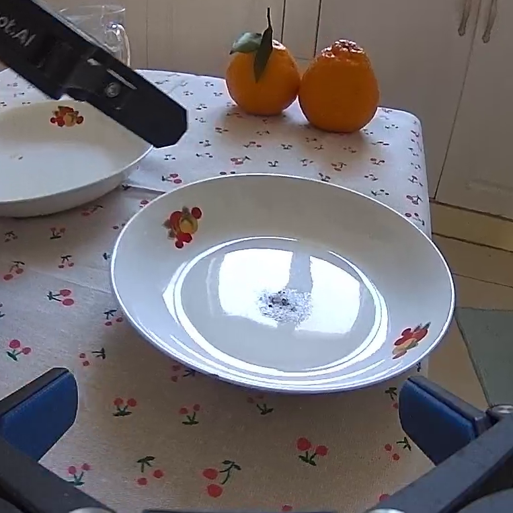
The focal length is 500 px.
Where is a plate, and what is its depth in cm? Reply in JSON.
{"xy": [269, 282], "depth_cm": 28.5}
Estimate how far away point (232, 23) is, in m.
1.170
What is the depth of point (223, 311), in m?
0.265
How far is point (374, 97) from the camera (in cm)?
46.1
